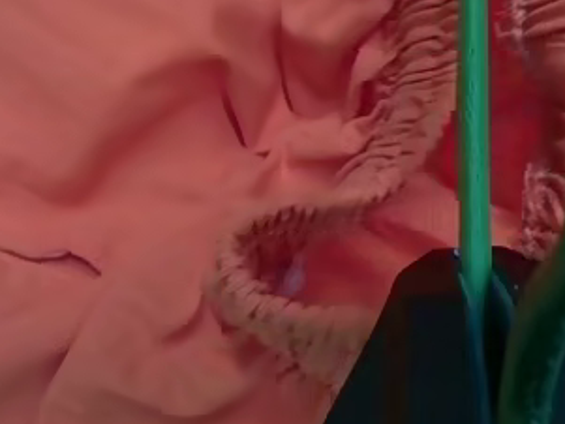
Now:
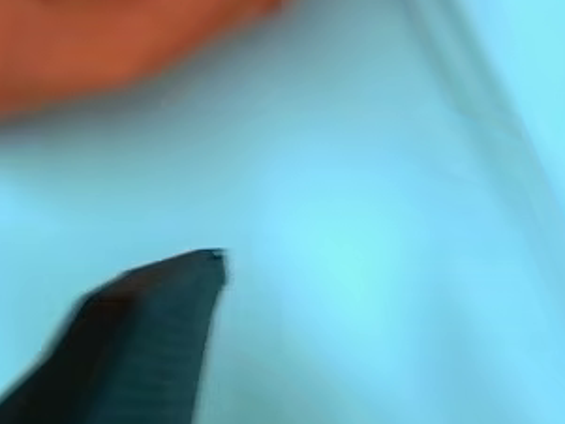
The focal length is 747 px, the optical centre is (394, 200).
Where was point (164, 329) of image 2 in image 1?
on the gripper
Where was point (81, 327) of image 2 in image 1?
on the gripper
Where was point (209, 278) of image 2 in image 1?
on the gripper
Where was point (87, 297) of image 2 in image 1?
on the gripper
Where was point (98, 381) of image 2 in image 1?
on the gripper
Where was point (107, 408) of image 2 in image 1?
on the gripper
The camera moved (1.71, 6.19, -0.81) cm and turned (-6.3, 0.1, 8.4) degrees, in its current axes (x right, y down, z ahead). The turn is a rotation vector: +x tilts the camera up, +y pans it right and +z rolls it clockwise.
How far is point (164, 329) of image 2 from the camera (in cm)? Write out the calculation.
Match in image 1: it moves with the camera, so can't triangulate
Depth ≈ 7.9 cm
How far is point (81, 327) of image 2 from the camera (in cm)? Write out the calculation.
Match in image 1: it moves with the camera, so can't triangulate
Depth ≈ 7.3 cm
